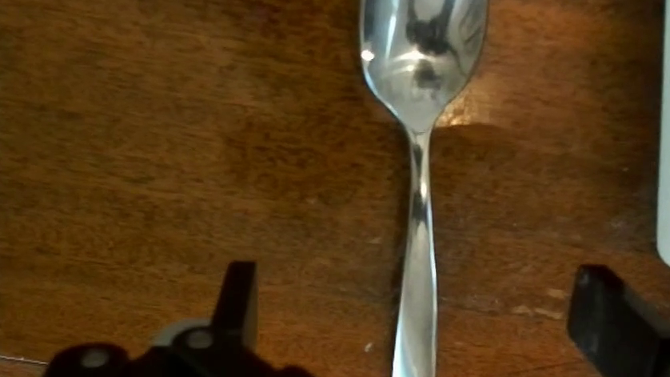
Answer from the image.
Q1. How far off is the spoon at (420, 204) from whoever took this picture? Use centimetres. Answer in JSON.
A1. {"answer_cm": 21.4}

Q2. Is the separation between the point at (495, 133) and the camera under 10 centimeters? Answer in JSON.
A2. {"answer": false}

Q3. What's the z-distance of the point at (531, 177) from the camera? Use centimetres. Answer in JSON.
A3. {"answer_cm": 21.4}

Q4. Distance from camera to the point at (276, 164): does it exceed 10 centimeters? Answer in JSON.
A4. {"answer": true}

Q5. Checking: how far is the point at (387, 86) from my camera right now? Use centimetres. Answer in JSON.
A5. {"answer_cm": 19.6}

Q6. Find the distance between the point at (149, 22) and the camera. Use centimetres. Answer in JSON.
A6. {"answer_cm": 19.6}

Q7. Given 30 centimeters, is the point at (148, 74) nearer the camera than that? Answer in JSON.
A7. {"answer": true}

